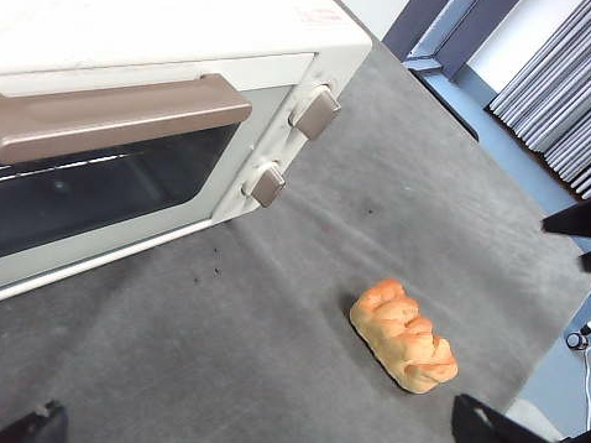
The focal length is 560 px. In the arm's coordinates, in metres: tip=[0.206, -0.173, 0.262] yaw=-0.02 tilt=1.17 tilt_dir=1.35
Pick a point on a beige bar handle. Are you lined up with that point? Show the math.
Beige bar handle: at (105, 114)
Going straight down, the gripper lands: below the picture
Gap right in the picture ≈ -0.054 m
Gap up in the picture ≈ 0.140 m
Picture right, in the arm's axes = (cos(yaw), sin(yaw)) = (cos(-0.02), sin(-0.02)) = (1.000, -0.020)
Picture up, in the arm's axes = (-sin(yaw), cos(yaw)) = (0.020, 1.000)
Move = gap right × picture right + gap up × picture up = -0.054 × (1.000, -0.020) + 0.140 × (0.020, 1.000) = (-0.051, 0.141) m
Target = tip + move = (0.206, -0.173) + (-0.051, 0.141) = (0.155, -0.032) m
Length of the move = √((-0.051)² + 0.141²) = 0.150 m
Lined up (within 0.02 m)? 0.150 ≥ 0.02, so no
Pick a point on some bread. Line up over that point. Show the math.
Bread: at (403, 335)
Going straight down, the gripper lands: below the picture
Gap right in the picture ≈ 0.223 m
Gap up in the picture ≈ 0.237 m
Picture right, in the arm's axes = (cos(yaw), sin(yaw)) = (cos(-0.02), sin(-0.02)) = (1.000, -0.020)
Picture up, in the arm's axes = (-sin(yaw), cos(yaw)) = (0.020, 1.000)
Move = gap right × picture right + gap up × picture up = 0.223 × (1.000, -0.020) + 0.237 × (0.020, 1.000) = (0.228, 0.233) m
Target = tip + move = (0.206, -0.173) + (0.228, 0.233) = (0.434, 0.060) m
Length of the move = √(0.228² + 0.233²) = 0.326 m
Lined up to begin with (within 0.02 m)? 0.326 ≥ 0.02, so no
